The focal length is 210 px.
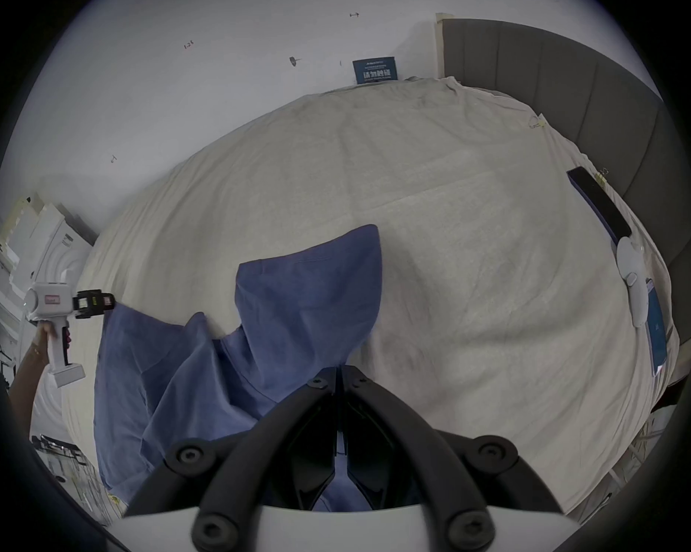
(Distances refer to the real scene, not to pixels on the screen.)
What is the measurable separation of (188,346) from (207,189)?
0.334 metres

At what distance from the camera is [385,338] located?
0.169m

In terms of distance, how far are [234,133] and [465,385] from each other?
90.5cm

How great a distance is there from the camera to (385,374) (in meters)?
0.156

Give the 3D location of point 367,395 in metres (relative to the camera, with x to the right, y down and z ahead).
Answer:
(0.009, 0.047, 0.074)

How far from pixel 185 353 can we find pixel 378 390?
235 mm

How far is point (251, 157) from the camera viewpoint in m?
0.385

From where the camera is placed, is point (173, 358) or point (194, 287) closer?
point (173, 358)

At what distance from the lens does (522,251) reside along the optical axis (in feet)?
0.570

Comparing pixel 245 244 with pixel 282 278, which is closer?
pixel 282 278

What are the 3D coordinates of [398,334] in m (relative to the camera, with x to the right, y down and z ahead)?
(0.044, 0.049, 0.169)

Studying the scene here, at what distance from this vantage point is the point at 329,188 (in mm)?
268

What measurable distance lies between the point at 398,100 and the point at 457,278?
1.709ft

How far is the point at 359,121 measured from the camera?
37.1 cm

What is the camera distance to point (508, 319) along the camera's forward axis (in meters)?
0.151

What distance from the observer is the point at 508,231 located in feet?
0.613

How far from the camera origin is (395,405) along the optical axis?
67 millimetres

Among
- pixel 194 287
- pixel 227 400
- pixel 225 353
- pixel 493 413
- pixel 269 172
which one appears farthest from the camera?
pixel 269 172

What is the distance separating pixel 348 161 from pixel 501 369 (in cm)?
32.4

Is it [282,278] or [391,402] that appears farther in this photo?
[282,278]

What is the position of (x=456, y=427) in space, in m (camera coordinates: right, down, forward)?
(0.089, 0.121, 0.124)

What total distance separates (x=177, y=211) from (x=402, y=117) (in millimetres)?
528

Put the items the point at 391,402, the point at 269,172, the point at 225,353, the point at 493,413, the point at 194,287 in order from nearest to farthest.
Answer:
the point at 391,402
the point at 493,413
the point at 225,353
the point at 194,287
the point at 269,172
